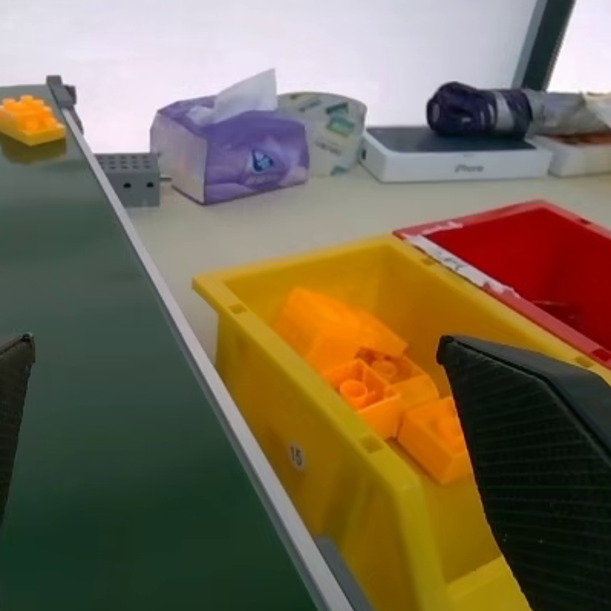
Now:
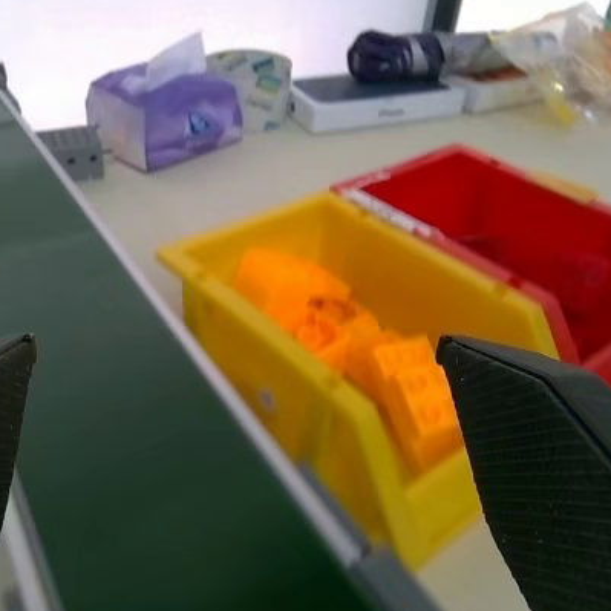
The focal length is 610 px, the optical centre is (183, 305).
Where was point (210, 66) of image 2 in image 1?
[281, 105]
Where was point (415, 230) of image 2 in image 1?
[486, 285]
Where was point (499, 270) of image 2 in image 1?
[583, 340]
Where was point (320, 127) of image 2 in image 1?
[391, 177]
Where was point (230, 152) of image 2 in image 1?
[293, 193]
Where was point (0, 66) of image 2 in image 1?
[71, 89]
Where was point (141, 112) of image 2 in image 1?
[204, 143]
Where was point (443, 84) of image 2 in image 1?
[529, 144]
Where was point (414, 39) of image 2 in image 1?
[500, 94]
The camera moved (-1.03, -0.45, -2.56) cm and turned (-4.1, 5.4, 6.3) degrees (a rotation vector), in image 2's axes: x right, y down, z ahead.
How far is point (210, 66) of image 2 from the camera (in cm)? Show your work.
Match in image 1: (281, 105)
Lens distortion: small
Corrected for the turn = (281, 105) rotated by (4.1, -5.4, -6.3) degrees = (199, 51)
Parallax in y = 51 − 66 = -15 px
Pixels from centre = 51 − 305 = -254 px
Depth = (focal length × move down − pixels from centre × move ahead) / parallax = (610 × (-0.45) − (-254) × (-2.56)) / (-15) = (-274.5 − 650.24) / (-15) = -924.74 / (-15) = 61.6 cm
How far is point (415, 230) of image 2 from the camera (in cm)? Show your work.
Match in image 1: (486, 285)
Lens distortion: small
Corrected for the turn = (486, 285) rotated by (4.1, -5.4, -6.3) degrees = (413, 214)
Parallax in y = 214 − 230 = -16 px
Pixels from centre = 214 − 305 = -91 px
Depth = (focal length × move down − pixels from centre × move ahead) / parallax = (610 × (-0.45) − (-91) × (-2.56)) / (-16) = (-274.5 − 232.96) / (-16) = -507.46 / (-16) = 31.7 cm
